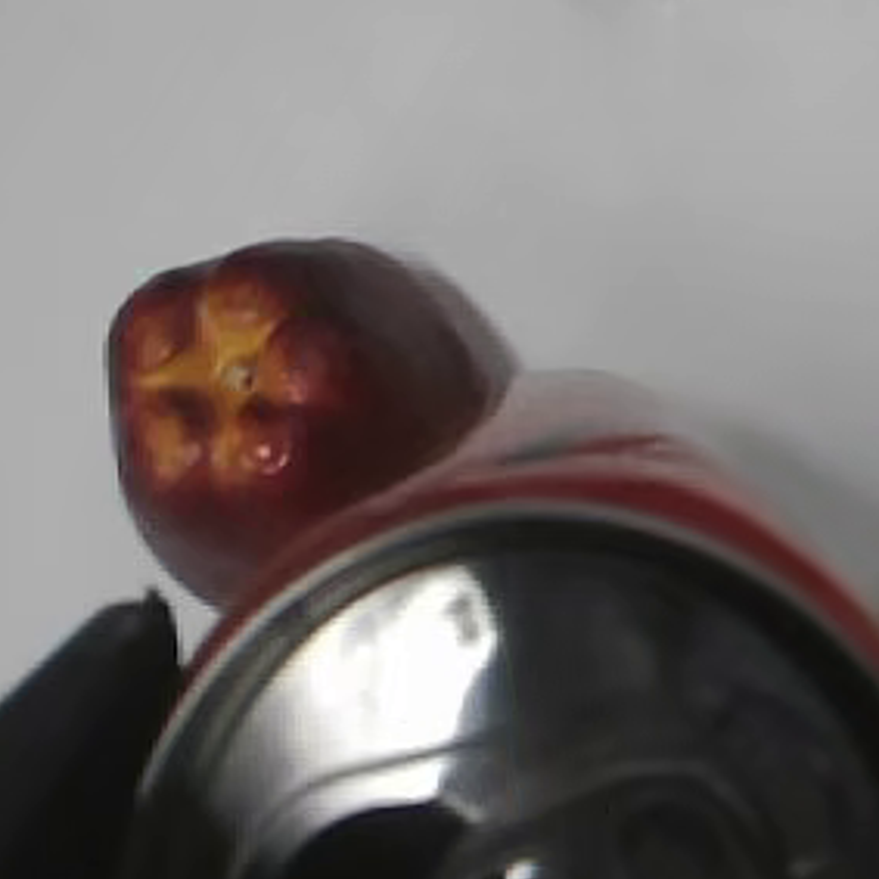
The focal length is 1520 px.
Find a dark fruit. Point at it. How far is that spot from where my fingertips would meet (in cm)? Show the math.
Where the fingertips would meet: pixel (543, 735), depth ≈ 12.0 cm
Dark fruit: pixel (256, 399), depth ≈ 26.6 cm
Forward = object depth − fingertip depth = 26.6 − 12.0 = 14.6 cm
Right of the fingertips ≈ -4.7 cm
Down from the fingertips ≈ -1.9 cm
Distance = √(forward² + right² + down²) = √(14.6² + (-4.7)² + (-1.9)²) = 15.5 cm
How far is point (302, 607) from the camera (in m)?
0.095
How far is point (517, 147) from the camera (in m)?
0.321
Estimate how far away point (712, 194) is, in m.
0.314
